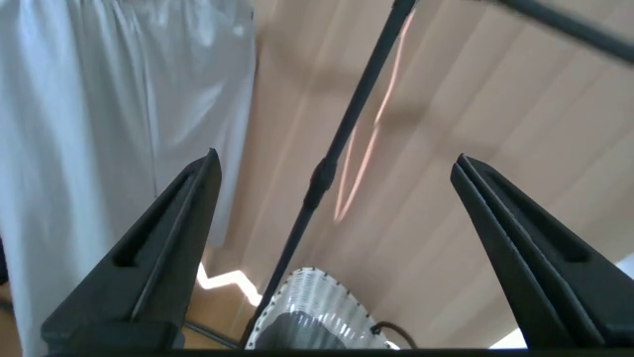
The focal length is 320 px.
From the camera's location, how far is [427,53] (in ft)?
2.14

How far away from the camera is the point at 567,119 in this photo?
67.1cm

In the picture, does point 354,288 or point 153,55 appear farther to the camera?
point 354,288

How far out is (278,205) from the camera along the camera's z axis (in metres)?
0.97

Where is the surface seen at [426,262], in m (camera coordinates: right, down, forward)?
(0.330, 0.239, 0.964)

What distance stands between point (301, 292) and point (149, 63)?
61.9cm

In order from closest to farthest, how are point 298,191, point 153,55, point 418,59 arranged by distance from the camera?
point 153,55 < point 418,59 < point 298,191

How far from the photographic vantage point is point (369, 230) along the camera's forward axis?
96.9 cm

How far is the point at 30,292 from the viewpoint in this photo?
1.620 feet

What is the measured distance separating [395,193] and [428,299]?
0.40 metres

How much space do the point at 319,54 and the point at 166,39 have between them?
0.33 metres

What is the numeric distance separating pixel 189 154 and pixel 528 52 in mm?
676

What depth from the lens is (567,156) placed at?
705mm

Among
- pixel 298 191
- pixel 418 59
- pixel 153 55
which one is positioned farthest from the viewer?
pixel 298 191

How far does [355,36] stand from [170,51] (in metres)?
0.36

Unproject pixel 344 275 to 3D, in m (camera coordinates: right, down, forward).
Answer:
(0.096, 0.309, 1.078)

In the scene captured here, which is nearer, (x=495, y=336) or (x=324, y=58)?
(x=324, y=58)

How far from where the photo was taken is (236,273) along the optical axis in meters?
1.16

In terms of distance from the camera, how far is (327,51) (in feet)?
2.18

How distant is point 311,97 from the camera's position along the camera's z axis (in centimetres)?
73.6

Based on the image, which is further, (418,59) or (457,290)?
(457,290)

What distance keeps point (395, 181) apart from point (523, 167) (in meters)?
0.29

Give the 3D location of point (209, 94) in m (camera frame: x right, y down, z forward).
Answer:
(-0.181, -0.149, 0.552)
